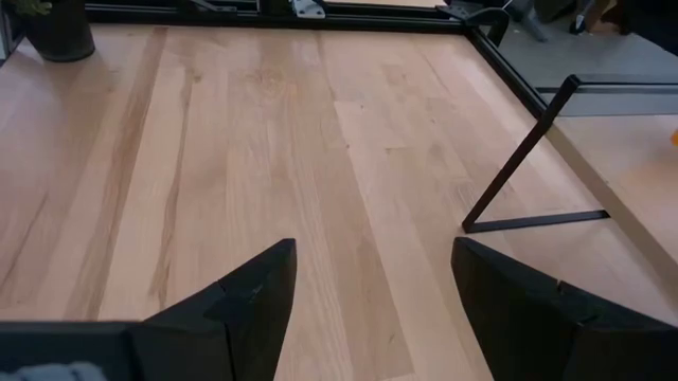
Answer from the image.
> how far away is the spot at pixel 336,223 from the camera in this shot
344 mm
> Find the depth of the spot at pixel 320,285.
299 mm
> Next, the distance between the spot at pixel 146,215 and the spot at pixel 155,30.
370 mm
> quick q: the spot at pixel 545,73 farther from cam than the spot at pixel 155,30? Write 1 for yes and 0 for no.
1
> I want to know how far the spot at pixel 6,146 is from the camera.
352 mm
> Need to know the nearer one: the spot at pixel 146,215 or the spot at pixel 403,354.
the spot at pixel 403,354
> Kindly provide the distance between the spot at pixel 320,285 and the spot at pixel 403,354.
87 mm
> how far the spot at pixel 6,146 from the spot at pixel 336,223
350 mm
